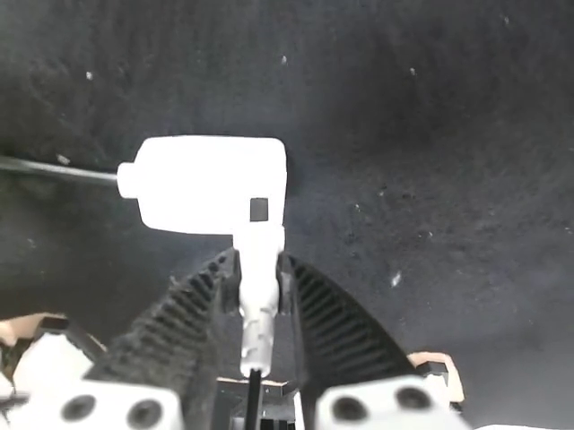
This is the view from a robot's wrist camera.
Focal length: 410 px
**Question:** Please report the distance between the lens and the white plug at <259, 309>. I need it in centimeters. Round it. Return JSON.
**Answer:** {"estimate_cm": 12}

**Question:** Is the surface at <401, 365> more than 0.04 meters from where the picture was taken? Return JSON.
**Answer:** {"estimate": true}

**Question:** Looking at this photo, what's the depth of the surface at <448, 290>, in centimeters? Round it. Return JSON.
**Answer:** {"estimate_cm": 20}

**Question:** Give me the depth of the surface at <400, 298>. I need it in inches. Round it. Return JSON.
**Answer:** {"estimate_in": 8}

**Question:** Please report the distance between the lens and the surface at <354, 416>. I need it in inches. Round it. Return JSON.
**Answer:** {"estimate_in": 3}

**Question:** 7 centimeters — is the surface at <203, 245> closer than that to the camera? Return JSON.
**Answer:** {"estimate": false}

